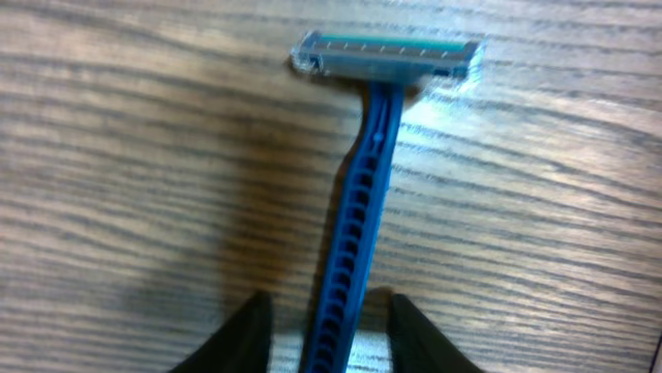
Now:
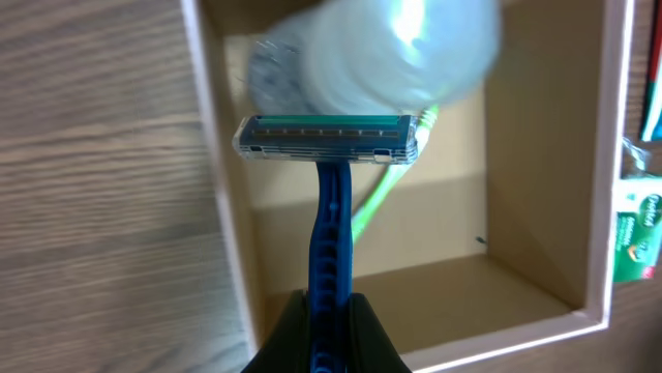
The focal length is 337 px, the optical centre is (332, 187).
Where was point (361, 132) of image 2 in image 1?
moved
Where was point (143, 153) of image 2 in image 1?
[510, 161]
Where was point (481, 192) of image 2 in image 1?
out of view
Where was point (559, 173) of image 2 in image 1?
out of view
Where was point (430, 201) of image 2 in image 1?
out of view
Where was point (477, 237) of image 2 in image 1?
out of view
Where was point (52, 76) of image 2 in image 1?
out of view
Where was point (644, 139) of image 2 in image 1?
out of view
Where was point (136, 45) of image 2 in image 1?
out of view
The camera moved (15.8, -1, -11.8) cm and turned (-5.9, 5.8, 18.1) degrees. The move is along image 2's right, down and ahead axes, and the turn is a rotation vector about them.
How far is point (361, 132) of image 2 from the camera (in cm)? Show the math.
Match in image 1: it moved, so can't triangulate
Estimated depth ≈ 8.7 cm
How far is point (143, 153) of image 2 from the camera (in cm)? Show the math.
Match in image 1: (510, 161)
Lens distortion: small
With the camera's turn undone = (510, 161) rotated by (5.9, -5.8, -18.1) degrees = (451, 80)
Parallax in x = 451 - 143 = 308 px
Pixels from centre = 451 - 332 = 119 px
Depth = (focal length · move right - pixels from centre · move ahead) / parallax = (337 · 15.8 - 119 · (-11.8)) / 308 = (5324.6 - (-1404.2)) / 308 = 6728.8 / 308 = 21.8 cm
